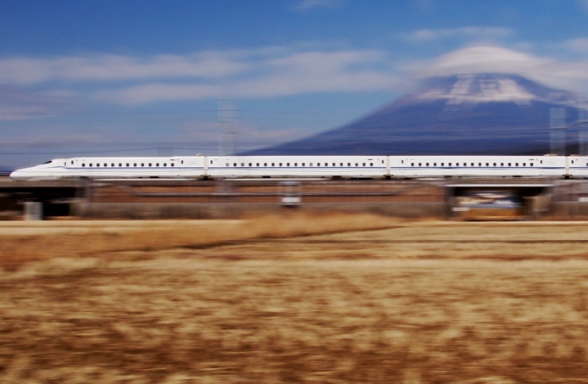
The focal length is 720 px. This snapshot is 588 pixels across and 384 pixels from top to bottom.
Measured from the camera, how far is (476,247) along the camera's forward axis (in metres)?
22.8

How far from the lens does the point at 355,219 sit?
4155cm

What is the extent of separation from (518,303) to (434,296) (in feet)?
4.96

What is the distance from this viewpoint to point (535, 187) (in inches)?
1980

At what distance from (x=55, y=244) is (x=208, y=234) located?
18.9ft

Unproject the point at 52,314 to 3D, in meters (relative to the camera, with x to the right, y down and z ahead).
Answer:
(-3.83, 1.94, 11.74)

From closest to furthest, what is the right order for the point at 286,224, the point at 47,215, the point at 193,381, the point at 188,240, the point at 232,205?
the point at 193,381 → the point at 188,240 → the point at 286,224 → the point at 232,205 → the point at 47,215

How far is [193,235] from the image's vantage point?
27.8m

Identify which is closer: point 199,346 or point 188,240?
point 199,346

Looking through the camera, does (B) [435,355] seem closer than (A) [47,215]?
Yes

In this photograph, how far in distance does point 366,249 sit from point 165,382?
48.7ft

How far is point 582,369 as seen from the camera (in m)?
8.20

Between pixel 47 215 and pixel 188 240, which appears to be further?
pixel 47 215

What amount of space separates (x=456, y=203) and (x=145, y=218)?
803 inches

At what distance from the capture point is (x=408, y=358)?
28.7ft

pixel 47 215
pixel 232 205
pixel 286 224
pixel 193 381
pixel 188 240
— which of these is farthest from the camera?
pixel 47 215

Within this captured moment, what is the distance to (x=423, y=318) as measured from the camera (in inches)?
431

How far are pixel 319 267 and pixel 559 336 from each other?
8.37 metres

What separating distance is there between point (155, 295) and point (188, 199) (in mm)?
33628

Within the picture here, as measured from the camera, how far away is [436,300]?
12415 millimetres

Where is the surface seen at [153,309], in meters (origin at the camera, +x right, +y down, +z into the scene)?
(-2.29, 1.93, 11.99)

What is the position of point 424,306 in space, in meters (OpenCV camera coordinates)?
(2.18, 1.91, 11.89)

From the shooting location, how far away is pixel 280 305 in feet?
40.1
